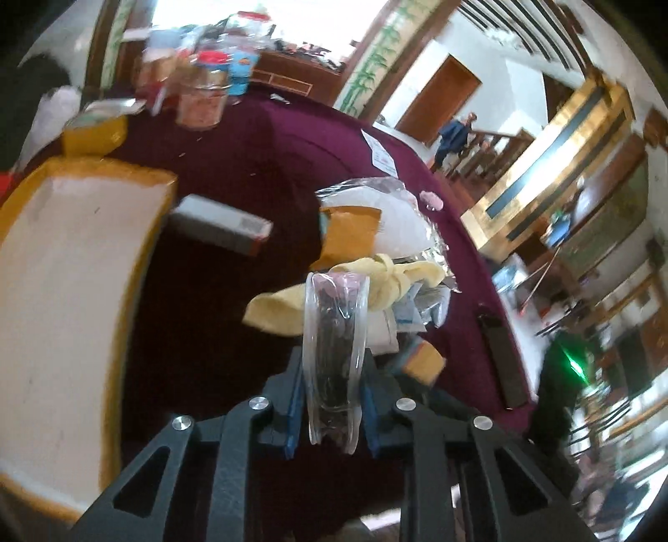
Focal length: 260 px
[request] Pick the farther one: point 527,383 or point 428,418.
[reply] Point 527,383 is farther.
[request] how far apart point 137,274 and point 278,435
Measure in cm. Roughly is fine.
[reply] 16 cm or so.
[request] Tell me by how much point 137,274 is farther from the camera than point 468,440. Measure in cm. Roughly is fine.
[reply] By about 9 cm.
